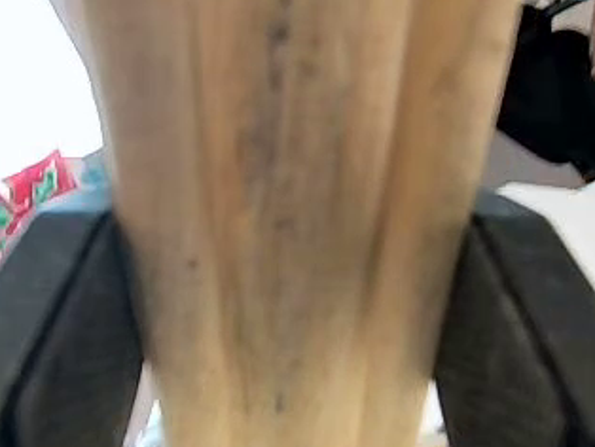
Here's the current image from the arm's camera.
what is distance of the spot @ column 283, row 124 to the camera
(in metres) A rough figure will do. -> 0.06 m
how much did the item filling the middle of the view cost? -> i can't tell what it cost from a photo.
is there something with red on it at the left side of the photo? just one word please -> yes
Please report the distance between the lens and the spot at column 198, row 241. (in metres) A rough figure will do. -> 0.07 m
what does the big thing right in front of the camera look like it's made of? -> it looks like it's made of wood.
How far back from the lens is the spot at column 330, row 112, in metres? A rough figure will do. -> 0.06 m
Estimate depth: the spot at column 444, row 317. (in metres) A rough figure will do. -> 0.08 m
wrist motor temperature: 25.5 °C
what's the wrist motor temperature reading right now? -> 25.5 °C
